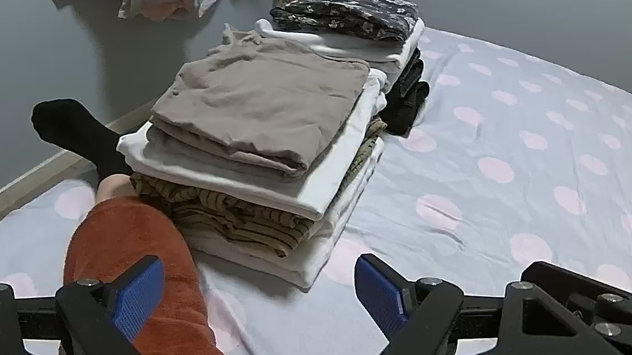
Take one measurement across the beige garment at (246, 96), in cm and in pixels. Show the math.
Actual size ≈ 20.3 cm
Edges: (176, 77), (343, 123)
Size in pixels = √((343 - 176)² + (123 - 77)²) = 173 px
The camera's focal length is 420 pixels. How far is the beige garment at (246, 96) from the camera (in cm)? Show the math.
Distance = focal length · actual size / size in pixels = 420 · 20.3 / 173 = 49.3 cm
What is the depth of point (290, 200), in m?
0.404
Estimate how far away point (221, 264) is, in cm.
48.5
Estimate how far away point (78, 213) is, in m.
0.551
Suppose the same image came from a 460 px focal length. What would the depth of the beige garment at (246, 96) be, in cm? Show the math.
Distance = focal length · actual size / size in pixels = 460 · 20.3 / 173 = 54.0 cm
